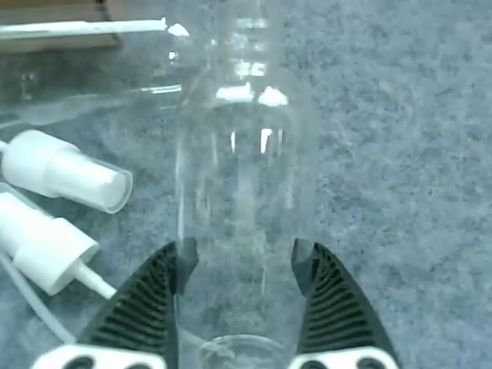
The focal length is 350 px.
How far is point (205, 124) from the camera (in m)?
0.13
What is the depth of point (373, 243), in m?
0.14
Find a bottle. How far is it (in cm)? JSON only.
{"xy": [248, 128], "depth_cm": 12.8}
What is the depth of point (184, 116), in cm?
15.0
